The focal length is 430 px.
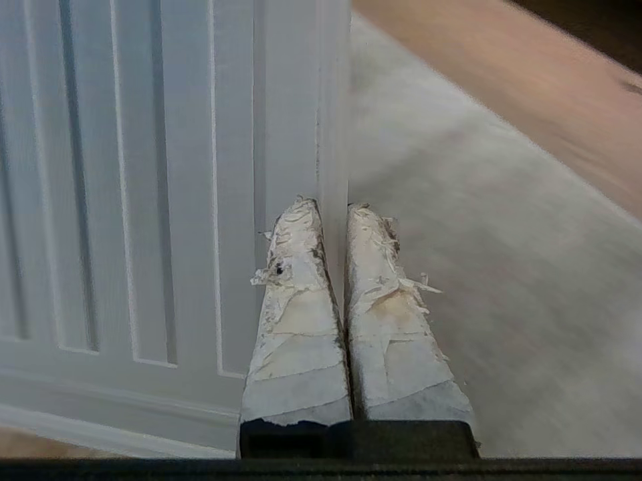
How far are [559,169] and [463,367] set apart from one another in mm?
474

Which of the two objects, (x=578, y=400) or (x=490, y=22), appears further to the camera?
(x=490, y=22)

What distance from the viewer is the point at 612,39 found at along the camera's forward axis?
1.093 m

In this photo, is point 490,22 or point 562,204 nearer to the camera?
point 562,204

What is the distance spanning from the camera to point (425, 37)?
1155mm

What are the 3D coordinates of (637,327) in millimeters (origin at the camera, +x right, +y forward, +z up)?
(532, 749, -146)

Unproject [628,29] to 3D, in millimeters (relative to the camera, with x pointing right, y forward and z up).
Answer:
(758, 1103, 524)

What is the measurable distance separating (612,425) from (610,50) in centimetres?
87.7

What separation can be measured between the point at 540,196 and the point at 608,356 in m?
0.320

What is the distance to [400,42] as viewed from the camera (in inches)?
45.45

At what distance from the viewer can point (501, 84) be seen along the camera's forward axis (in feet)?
3.441

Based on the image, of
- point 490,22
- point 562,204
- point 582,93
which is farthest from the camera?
point 490,22

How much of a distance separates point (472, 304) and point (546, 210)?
0.257 m

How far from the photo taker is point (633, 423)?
0.681m

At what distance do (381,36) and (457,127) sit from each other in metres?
0.380

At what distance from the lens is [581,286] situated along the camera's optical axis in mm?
788

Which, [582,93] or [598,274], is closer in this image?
[598,274]

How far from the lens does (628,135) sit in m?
0.946

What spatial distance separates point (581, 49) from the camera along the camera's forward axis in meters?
1.089

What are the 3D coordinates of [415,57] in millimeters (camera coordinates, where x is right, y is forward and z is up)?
(240, 1121, 472)

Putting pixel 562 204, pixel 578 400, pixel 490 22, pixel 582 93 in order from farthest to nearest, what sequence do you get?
pixel 490 22 > pixel 582 93 > pixel 562 204 > pixel 578 400

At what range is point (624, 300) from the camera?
772mm

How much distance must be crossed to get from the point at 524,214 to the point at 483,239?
0.334ft
